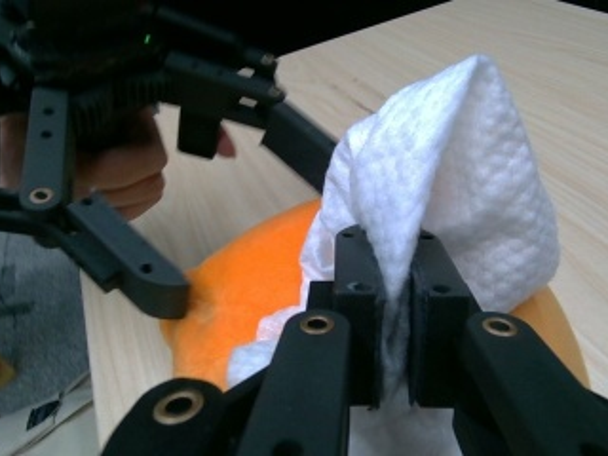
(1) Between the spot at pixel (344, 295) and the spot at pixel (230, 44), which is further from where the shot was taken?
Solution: The spot at pixel (230, 44).
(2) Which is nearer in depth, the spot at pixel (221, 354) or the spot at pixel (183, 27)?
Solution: The spot at pixel (221, 354).
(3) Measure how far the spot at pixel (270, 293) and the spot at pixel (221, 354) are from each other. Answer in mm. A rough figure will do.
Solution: 21 mm.
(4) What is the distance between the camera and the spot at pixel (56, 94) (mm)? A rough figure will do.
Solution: 149 mm.
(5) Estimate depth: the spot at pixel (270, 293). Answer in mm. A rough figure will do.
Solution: 116 mm.
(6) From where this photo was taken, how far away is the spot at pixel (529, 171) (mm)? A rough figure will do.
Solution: 95 mm.
